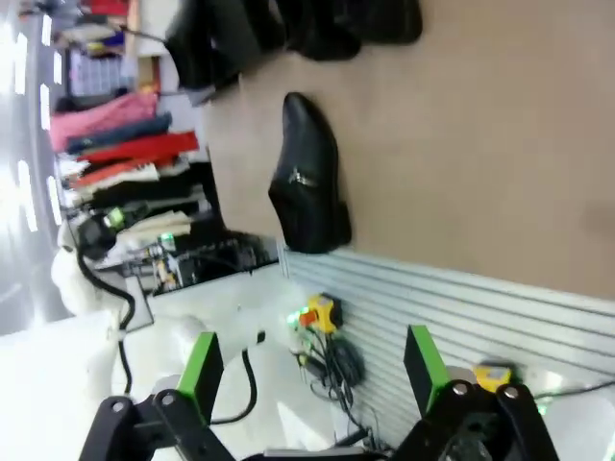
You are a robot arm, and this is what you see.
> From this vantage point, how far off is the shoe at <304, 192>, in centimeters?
Close to 50.7 centimeters.
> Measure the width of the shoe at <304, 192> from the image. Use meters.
About 0.102 meters, judging by the image.
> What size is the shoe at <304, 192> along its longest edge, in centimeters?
Probably 25.9 centimeters.
